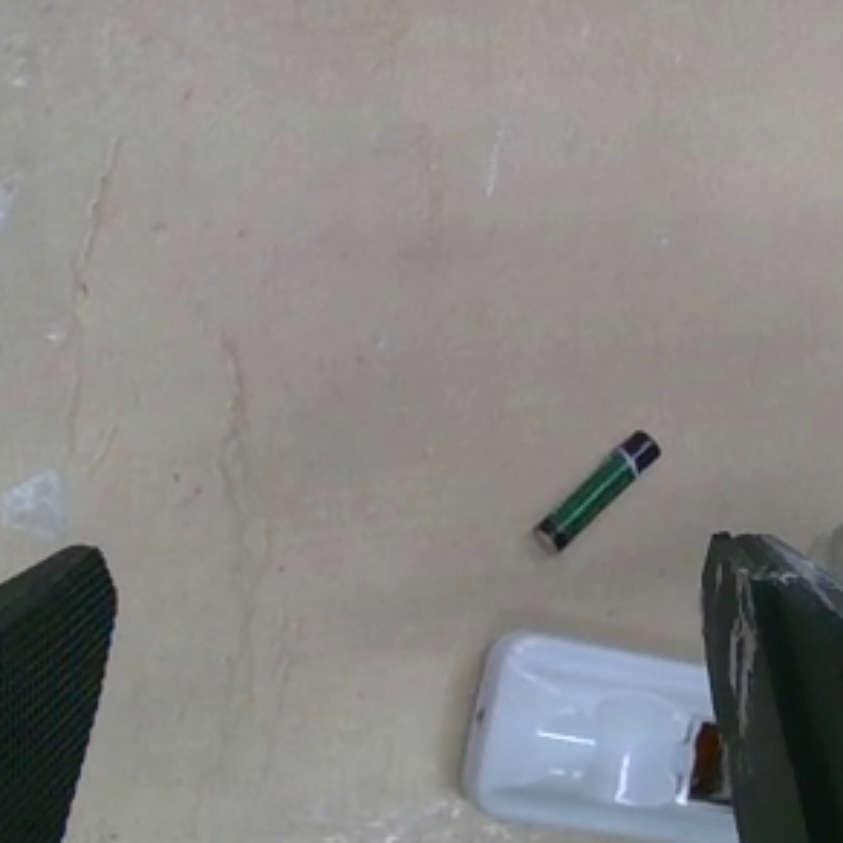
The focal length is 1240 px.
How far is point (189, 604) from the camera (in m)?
0.31
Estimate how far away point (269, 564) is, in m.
0.32
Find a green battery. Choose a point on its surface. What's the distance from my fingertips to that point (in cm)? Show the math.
Where the fingertips would meet: at (422, 556), depth ≈ 14.8 cm
Green battery: at (636, 454), depth ≈ 35.3 cm
Ahead = object depth − fingertip depth = 35.3 − 14.8 = 20.5 cm
Right of the fingertips ≈ 5.0 cm
Down from the fingertips ≈ 0.5 cm
Distance = √(ahead² + right² + down²) = √(20.5² + 5.0² + 0.5²) = 21.1 cm
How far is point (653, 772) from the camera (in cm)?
33.1
